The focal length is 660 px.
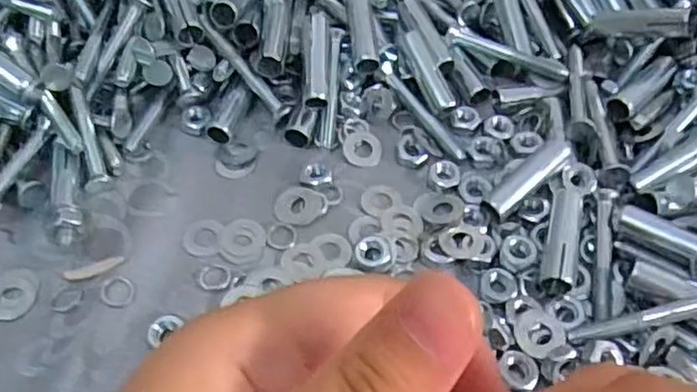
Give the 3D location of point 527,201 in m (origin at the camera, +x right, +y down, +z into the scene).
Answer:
(0.070, 0.002, 0.256)

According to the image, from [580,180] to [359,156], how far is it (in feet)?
0.289

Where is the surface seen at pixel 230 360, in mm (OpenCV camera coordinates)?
(-23, 32, 130)

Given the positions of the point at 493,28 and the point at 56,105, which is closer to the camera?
the point at 56,105

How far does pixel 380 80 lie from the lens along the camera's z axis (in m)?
0.290

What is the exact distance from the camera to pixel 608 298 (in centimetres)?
22.9

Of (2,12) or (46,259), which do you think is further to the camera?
(2,12)

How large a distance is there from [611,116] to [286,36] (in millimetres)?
140

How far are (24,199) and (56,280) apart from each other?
3.8 cm

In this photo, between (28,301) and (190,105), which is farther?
(190,105)

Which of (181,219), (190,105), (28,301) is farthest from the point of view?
(190,105)

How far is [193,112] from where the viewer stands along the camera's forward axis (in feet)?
0.924

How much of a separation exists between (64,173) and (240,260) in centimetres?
7.6

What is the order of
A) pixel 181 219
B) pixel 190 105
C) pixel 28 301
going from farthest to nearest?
pixel 190 105
pixel 181 219
pixel 28 301

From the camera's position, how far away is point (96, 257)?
240 mm

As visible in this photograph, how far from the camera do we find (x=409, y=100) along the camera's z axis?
0.286 meters

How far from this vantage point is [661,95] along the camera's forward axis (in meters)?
0.279

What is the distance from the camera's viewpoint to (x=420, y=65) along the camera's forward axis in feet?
0.927

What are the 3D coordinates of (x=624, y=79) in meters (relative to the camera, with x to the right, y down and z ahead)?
(0.120, -0.051, 0.287)

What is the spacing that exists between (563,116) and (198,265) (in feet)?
0.527

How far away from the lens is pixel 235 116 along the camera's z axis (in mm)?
282

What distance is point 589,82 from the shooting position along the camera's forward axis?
285 mm
